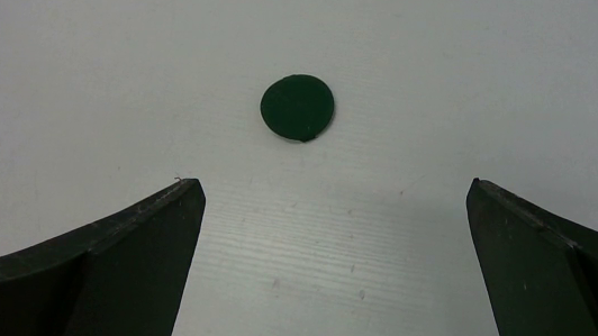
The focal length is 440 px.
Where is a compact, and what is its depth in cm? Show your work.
Pixel: (298, 108)
Edge pixels: (273, 132), (322, 82)
Size in pixels = sqrt((322 - 273)^2 + (132 - 82)^2) = 70 px
Real size ≈ 5.0 cm
Distance = focal length * real size / size in pixels = 440 * 5.0 / 70 = 31.4 cm
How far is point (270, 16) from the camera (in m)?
0.36
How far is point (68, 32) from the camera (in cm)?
37.2
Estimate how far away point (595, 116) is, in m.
0.29
